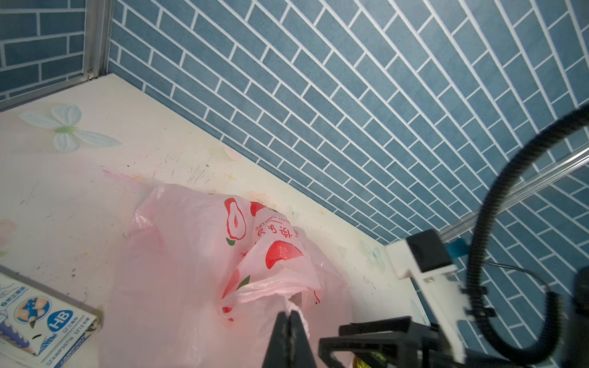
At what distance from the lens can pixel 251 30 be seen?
45.4 centimetres

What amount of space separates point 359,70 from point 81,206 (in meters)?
0.580

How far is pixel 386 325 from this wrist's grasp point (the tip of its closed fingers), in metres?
0.178

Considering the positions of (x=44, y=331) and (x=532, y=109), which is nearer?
(x=44, y=331)

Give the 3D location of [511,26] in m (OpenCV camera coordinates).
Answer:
(0.465, -0.334, 0.432)

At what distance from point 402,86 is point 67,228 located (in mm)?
684

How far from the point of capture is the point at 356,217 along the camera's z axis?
799 mm

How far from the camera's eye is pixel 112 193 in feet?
1.046

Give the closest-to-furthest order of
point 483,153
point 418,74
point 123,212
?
point 123,212 → point 418,74 → point 483,153

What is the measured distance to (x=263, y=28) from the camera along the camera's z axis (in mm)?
451

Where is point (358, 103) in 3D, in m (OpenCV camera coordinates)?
(0.183, -0.230, 0.541)

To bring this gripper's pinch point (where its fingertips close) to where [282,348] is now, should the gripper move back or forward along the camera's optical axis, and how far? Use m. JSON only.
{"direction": "back", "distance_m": 0.024}

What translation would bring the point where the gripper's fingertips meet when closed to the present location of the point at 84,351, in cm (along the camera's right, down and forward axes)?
(-20.8, 9.6, 11.4)

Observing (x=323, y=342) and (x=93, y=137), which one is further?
(x=93, y=137)

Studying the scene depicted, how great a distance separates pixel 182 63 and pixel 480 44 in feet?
2.215

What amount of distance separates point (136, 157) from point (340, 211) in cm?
63.5

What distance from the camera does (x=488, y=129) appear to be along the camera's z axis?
1.887 feet

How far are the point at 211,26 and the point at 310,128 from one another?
31.6 cm

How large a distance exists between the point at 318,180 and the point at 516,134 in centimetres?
56.5

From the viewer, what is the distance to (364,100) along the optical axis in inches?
21.05

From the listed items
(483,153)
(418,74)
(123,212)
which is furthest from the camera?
(483,153)

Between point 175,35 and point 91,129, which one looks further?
point 175,35

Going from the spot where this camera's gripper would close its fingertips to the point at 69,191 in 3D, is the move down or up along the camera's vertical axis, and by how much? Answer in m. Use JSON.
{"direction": "up", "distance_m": 0.059}

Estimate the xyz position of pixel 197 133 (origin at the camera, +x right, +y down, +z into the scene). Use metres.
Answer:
(-0.238, -0.155, 0.538)

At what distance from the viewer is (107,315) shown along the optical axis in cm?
23.4

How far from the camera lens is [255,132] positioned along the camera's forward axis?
0.595 m

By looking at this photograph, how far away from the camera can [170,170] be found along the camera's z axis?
415mm
